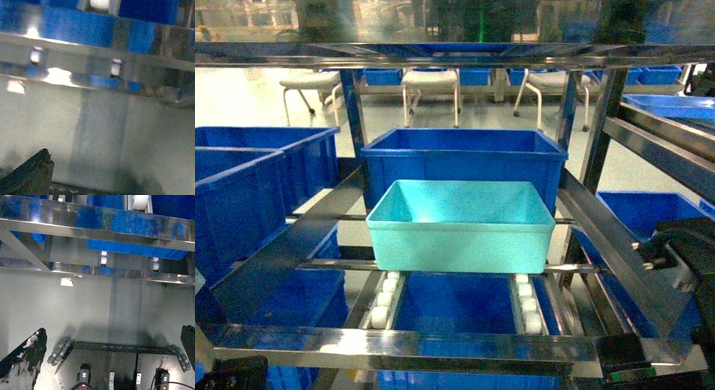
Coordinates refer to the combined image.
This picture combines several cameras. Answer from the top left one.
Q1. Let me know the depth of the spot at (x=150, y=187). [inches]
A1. Somewhere near 31.4 inches.

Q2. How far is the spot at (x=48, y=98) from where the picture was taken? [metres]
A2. Approximately 0.874 metres.

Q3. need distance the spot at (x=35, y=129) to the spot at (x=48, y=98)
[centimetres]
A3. I get 11.2 centimetres.

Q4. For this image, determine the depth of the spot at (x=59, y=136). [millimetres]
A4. About 853 millimetres.

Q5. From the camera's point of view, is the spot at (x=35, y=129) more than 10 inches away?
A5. yes

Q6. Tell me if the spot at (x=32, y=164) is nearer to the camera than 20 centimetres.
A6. yes

